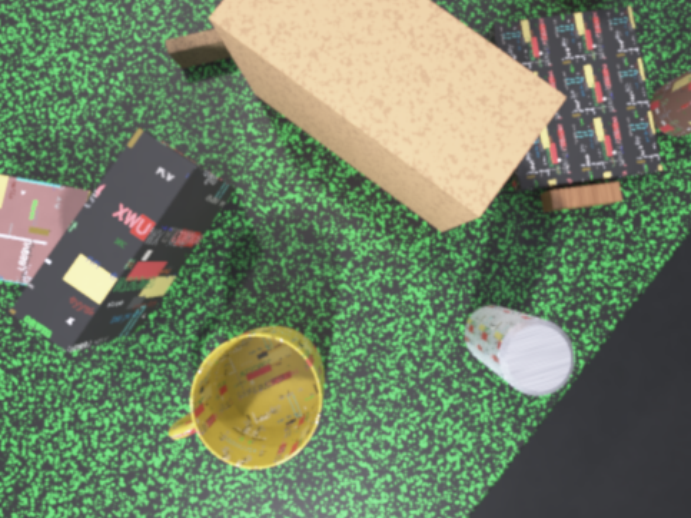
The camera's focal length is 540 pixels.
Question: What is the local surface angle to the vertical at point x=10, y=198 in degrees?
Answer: 90

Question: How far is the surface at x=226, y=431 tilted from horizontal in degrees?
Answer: 88

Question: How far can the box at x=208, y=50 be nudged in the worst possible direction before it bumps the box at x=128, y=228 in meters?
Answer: 0.092

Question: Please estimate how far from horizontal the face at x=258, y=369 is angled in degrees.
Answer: 0

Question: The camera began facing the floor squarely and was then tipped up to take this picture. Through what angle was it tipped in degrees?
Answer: 2

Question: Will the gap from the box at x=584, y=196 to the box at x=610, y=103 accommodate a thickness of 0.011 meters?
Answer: no

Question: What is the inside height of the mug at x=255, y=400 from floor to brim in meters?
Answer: 0.089

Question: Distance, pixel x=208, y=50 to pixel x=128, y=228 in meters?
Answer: 0.202

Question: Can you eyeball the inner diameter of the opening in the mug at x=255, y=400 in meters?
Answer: 0.098

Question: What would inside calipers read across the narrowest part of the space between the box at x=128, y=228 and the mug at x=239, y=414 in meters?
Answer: 0.081

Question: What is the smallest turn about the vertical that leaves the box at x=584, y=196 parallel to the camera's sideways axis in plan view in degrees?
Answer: 7

